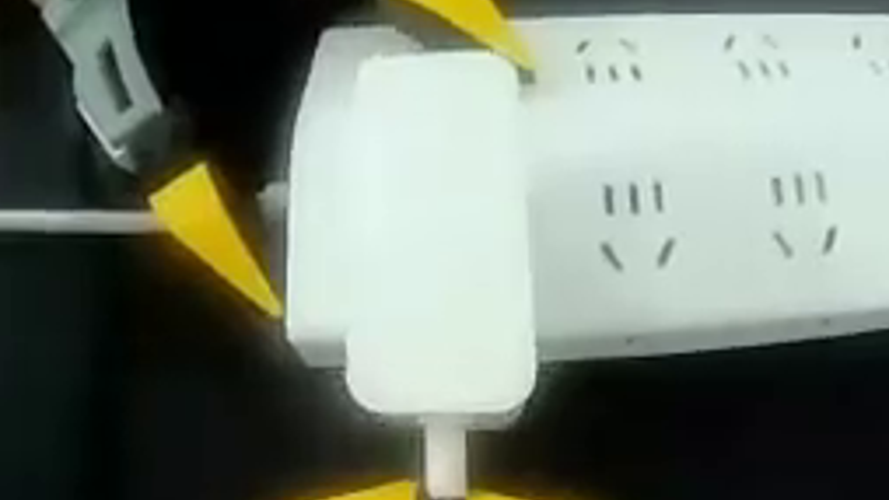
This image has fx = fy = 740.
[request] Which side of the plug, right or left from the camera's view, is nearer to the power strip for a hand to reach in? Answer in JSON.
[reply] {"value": "right"}
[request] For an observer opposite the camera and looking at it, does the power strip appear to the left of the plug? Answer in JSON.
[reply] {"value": "yes"}
